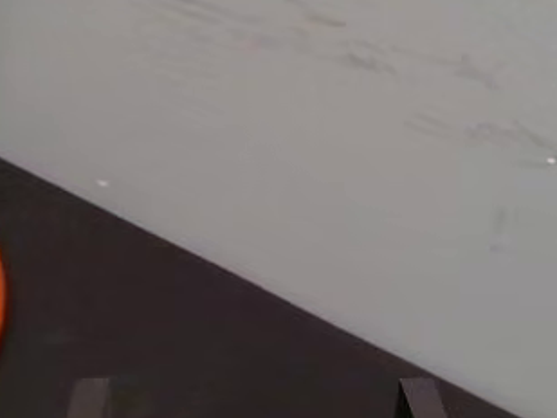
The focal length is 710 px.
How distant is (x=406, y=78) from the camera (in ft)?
1.380

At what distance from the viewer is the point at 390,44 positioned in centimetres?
41.7

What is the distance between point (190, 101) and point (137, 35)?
0.056m

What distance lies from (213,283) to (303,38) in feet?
0.551

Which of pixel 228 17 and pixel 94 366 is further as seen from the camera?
pixel 228 17

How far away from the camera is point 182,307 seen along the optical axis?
0.436 m

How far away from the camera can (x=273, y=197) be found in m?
0.473

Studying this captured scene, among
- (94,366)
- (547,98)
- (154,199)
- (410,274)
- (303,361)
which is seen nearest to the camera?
(94,366)

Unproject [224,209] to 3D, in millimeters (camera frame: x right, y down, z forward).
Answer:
(-38, 0, 487)

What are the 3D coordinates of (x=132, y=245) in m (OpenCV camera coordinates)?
(-0.099, 0.025, 0.475)

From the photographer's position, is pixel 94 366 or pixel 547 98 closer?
pixel 94 366

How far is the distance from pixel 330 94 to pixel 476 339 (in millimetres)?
182

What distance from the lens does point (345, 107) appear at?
0.438 m

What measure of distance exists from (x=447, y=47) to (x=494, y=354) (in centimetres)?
19.6

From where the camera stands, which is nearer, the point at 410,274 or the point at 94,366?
the point at 94,366

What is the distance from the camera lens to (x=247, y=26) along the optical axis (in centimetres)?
43.9

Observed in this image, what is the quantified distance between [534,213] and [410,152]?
80 millimetres

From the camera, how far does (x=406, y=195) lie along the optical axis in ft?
1.460

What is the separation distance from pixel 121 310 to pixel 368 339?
0.171 meters

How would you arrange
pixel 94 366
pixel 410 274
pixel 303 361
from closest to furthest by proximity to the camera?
1. pixel 94 366
2. pixel 303 361
3. pixel 410 274

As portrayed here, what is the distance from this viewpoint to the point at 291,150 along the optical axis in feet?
1.502

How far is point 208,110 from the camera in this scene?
0.466m

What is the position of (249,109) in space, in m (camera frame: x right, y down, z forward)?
(-0.019, -0.065, 0.457)
